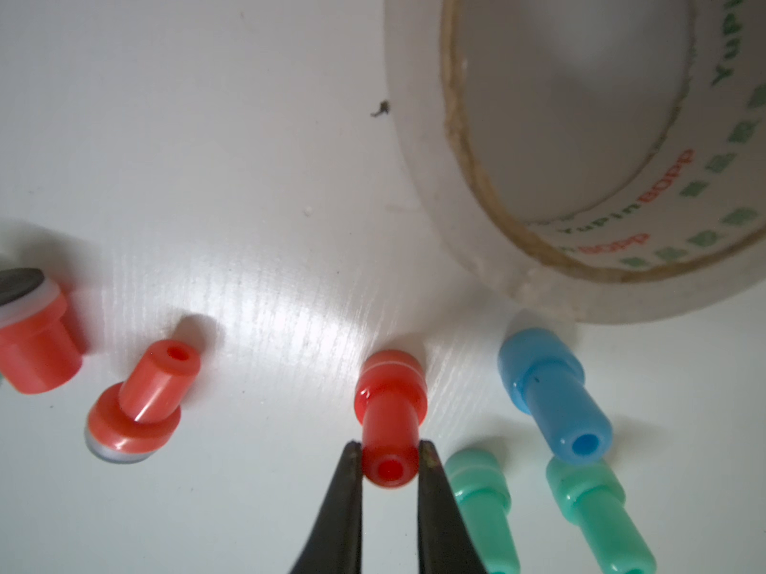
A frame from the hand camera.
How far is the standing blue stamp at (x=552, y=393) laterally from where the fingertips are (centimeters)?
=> Right by 5.1 centimeters
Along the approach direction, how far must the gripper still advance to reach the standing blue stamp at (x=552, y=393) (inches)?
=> Around 0.6 inches
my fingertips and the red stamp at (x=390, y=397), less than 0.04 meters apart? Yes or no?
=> Yes
